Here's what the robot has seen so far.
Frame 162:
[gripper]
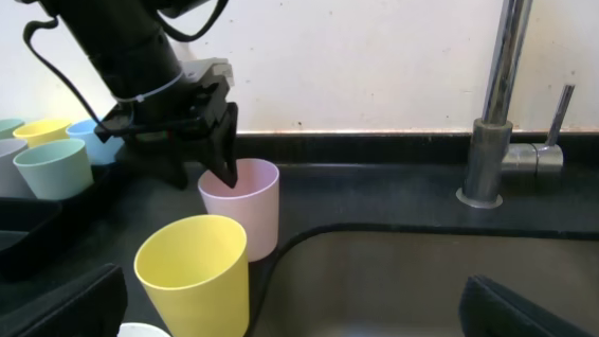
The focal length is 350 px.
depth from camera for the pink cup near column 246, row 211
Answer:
I'd say 0.299 metres.
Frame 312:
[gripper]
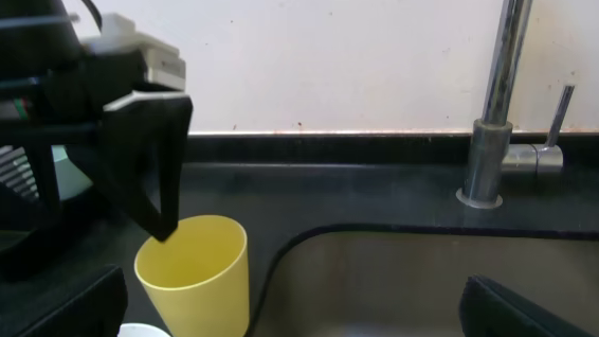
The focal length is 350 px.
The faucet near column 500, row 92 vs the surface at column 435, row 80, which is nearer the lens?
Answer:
Pretty sure it's the faucet near column 500, row 92.
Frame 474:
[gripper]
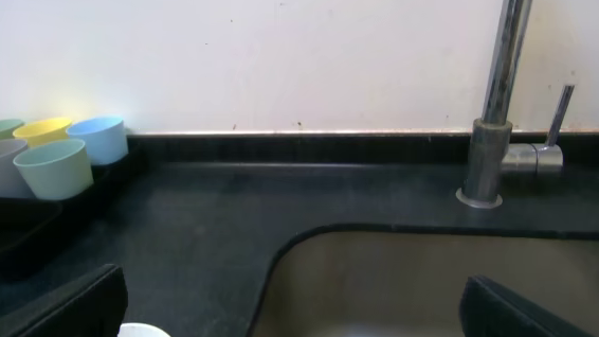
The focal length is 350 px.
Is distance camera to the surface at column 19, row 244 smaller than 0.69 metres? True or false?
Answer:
true
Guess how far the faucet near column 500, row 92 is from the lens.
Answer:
0.337 metres from the camera.
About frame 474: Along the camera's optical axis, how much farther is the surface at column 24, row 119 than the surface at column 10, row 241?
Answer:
Something like 0.160 metres.
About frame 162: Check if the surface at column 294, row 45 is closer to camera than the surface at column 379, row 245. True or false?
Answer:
false
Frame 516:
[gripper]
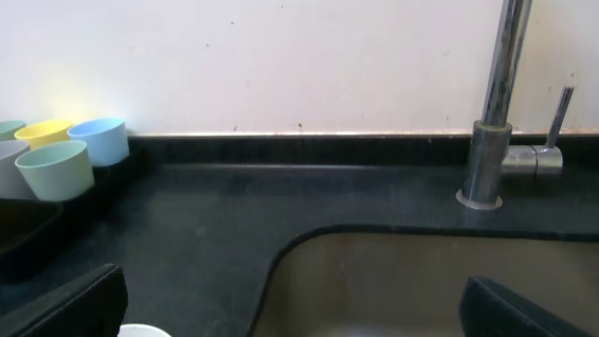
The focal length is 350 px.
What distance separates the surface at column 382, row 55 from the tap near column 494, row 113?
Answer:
roughly 0.149 metres
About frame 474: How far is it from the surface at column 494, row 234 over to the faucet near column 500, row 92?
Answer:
Just about 0.141 metres.
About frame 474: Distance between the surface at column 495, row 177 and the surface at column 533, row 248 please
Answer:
approx 0.078 metres
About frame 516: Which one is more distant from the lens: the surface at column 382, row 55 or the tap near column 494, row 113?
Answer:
The surface at column 382, row 55 is more distant.
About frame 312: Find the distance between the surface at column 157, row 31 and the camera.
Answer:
I'd say 0.459 metres.
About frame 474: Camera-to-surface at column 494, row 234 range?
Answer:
0.348 metres from the camera.
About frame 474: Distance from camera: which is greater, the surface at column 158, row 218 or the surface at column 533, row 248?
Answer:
The farther one is the surface at column 158, row 218.
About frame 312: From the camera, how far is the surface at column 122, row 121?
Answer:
The depth is 0.148 metres.
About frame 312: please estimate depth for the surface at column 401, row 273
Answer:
About 0.336 metres from the camera.
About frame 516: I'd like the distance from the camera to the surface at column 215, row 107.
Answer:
0.497 metres, roughly.
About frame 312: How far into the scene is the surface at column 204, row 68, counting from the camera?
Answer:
About 0.472 metres.
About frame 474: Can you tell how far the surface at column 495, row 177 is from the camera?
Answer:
Looks like 0.371 metres.
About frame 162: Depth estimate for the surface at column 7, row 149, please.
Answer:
The surface at column 7, row 149 sits about 0.435 metres away.
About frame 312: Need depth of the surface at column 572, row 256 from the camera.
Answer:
Roughly 0.337 metres from the viewpoint.
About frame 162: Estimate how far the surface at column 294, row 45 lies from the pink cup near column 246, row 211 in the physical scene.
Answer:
It's about 0.241 metres.
